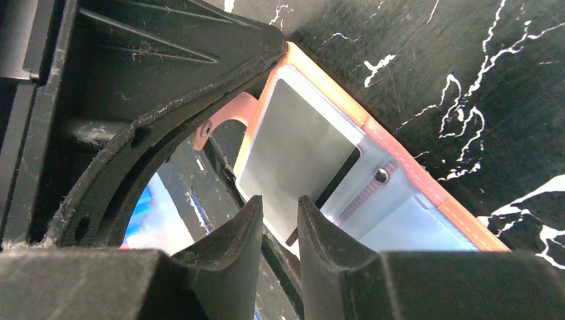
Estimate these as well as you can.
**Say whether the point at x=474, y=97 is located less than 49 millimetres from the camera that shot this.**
No.

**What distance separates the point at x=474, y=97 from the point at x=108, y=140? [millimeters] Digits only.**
116

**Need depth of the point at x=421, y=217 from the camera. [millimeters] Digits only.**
112

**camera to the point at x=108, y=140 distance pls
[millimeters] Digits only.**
90

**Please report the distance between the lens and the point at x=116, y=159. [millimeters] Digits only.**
91

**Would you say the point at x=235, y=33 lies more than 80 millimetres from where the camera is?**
Yes.

